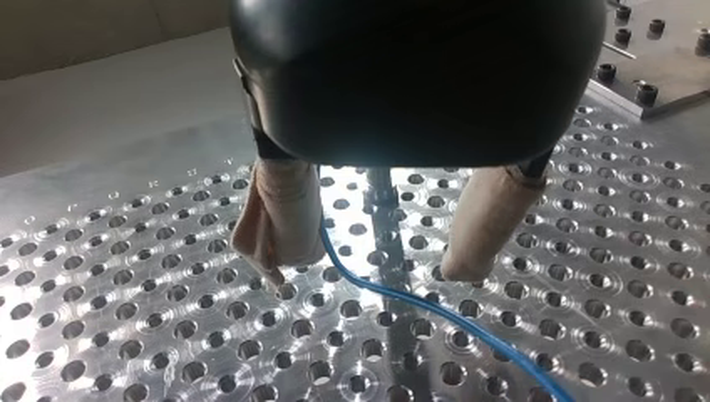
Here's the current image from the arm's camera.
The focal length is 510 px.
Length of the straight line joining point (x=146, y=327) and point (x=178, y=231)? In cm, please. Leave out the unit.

5.3

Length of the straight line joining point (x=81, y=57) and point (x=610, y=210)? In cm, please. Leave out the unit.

233.5

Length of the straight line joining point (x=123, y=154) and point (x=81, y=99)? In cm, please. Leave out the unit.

184.0

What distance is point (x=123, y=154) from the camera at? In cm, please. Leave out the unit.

28.8

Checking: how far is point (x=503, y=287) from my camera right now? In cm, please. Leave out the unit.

19.6

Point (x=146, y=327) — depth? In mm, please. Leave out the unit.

195

